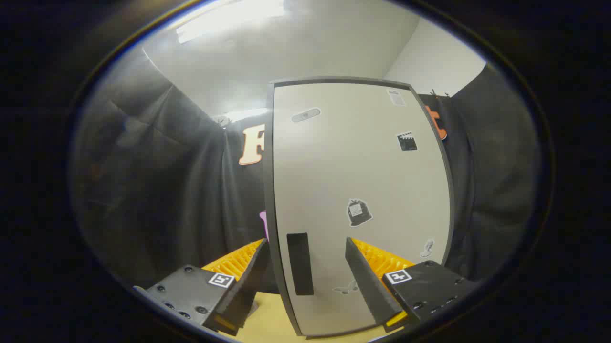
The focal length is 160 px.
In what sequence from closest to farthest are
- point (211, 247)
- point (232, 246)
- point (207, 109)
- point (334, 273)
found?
point (334, 273) → point (211, 247) → point (232, 246) → point (207, 109)

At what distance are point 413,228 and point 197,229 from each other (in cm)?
86.2

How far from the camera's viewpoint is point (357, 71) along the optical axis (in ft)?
4.441

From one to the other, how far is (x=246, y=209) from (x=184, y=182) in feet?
1.233

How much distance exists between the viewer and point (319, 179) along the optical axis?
23.2 centimetres

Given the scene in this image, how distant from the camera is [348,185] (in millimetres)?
231

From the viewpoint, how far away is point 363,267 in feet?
0.296

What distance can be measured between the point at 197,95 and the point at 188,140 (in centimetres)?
115.7

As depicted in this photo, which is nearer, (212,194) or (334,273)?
(334,273)

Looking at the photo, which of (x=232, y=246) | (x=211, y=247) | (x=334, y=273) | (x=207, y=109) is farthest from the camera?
(x=207, y=109)

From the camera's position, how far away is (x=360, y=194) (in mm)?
229

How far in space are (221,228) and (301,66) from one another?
1.746 metres

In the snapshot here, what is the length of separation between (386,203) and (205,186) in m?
0.870

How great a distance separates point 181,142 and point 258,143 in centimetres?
44.0

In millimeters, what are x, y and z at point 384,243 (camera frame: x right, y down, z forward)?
(125, 125, 217)

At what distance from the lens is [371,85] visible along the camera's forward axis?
0.850 feet

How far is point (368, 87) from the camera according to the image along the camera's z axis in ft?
0.847

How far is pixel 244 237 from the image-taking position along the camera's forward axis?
0.765 metres

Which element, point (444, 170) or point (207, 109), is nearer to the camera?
point (444, 170)

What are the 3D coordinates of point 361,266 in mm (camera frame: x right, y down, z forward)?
(39, 77, 96)

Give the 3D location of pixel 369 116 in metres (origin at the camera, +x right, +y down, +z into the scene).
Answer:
(0.108, -0.127, 0.248)

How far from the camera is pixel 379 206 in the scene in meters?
0.226
